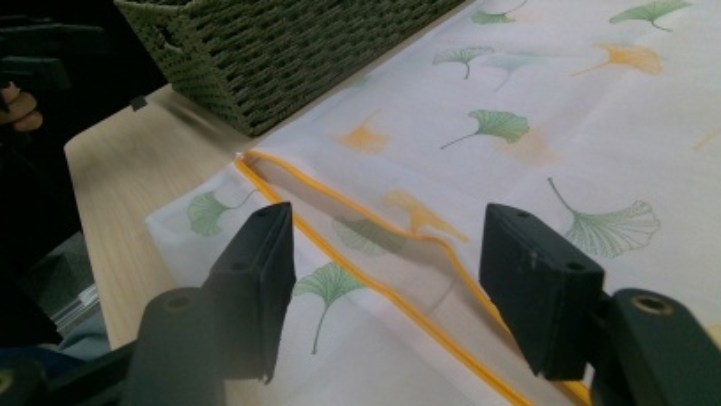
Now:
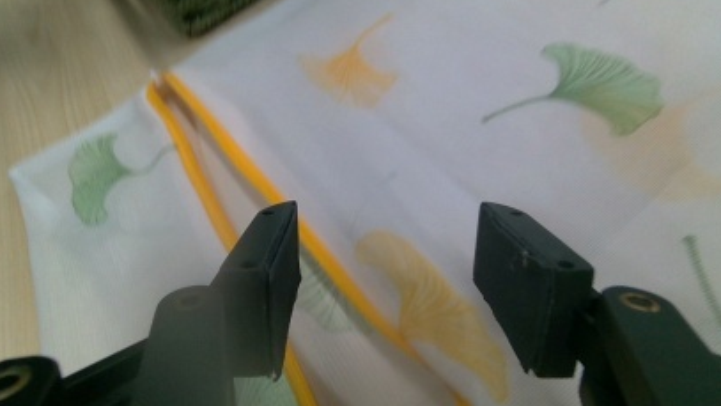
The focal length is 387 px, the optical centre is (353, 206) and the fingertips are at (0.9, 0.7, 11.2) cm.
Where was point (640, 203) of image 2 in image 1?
[525, 169]
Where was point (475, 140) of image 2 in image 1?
[439, 158]
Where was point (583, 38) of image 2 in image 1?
[489, 106]
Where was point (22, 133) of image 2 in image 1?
[139, 204]
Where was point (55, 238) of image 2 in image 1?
[181, 251]
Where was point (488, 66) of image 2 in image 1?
[440, 125]
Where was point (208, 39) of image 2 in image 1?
[267, 135]
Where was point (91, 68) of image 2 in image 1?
[183, 163]
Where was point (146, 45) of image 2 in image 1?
[220, 145]
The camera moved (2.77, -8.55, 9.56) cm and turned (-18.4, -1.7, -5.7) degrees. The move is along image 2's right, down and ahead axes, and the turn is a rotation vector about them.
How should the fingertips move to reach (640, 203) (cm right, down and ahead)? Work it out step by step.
Same point in image 1: (525, 169)
Lens distortion: small
Without the rotation = (525, 169) rotated by (18.4, 1.7, 5.7) degrees = (563, 54)
Disparity in y = 54 − 203 = -149 px
Pixels from centre = 54 − 206 = -152 px
Depth = (focal length × move down − pixels from centre × move ahead) / disparity = (387 × (-8.55) − (-152) × 9.56) / (-149) = (-3308.85 − (-1453.12)) / (-149) = -1855.73 / (-149) = 12.5 cm
Right of the camera = (x − centre x) × depth / focal length = (640 − 353) × 12.5 / 387 = 9.3 cm
Down from the camera = (y − centre y) × depth / focal length = (203 − 206) × 12.5 / 387 = -0.1 cm
From the fingertips = (right, down, depth) − fingertips = (9.3, -0.1, 12.5) − (0.9, 0.7, 11.2) = (8.4, -0.8, 1.3) cm
Between the fingers? no
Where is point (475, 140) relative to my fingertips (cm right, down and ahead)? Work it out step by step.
Same point in image 1: (439, 158)
Lens distortion: small
Without the rotation = (439, 158) rotated by (18.4, 1.7, 5.7) degrees = (471, 32)
Disparity in y = 32 − 140 = -108 px
Pixels from centre = 32 − 206 = -174 px
Depth = (focal length × move down − pixels from centre × move ahead) / disparity = (387 × (-8.55) − (-174) × 9.56) / (-108) = (-3308.85 − (-1663.44)) / (-108) = -1645.41 / (-108) = 15.2 cm
Right of the camera = (x − centre x) × depth / focal length = (475 − 353) × 15.2 / 387 = 4.8 cm
Down from the camera = (y − centre y) × depth / focal length = (140 − 206) × 15.2 / 387 = -2.6 cm
From the fingertips = (right, down, depth) − fingertips = (4.8, -2.6, 15.2) − (0.9, 0.7, 11.2) = (3.9, -3.3, 4.0) cm
Between the fingers? no
